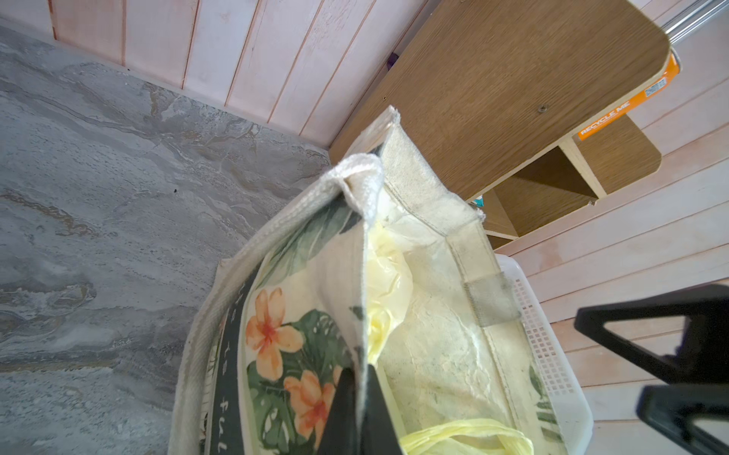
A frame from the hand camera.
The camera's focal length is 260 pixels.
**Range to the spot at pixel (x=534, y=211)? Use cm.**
52.3

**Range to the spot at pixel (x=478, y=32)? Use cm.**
31.4

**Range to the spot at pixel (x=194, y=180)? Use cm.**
33.9

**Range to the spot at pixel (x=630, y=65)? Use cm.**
21.2

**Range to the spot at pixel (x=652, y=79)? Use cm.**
20.5

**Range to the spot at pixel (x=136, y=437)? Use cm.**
20.9

